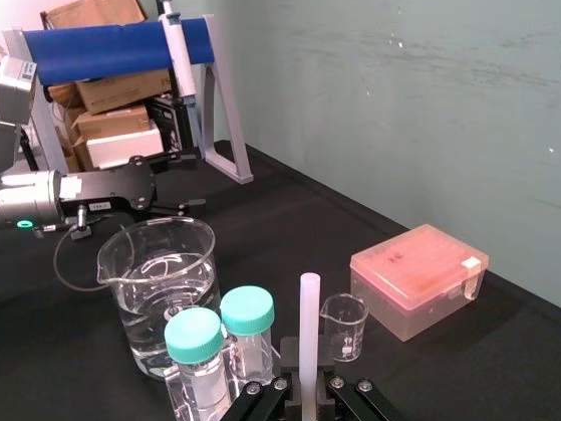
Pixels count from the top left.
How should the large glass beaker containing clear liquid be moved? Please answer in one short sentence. It should be gripped securely, kept upright and moved slowly to avoid spilling the liquid.
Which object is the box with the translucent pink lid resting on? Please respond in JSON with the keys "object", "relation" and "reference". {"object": "box with translucent pink lid", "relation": "on", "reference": "black table surface"}
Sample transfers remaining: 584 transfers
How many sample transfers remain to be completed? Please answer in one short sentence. There are 584 transfers remaining.
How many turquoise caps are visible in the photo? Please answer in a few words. Two turquoise caps.
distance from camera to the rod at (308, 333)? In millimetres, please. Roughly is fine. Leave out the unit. 149
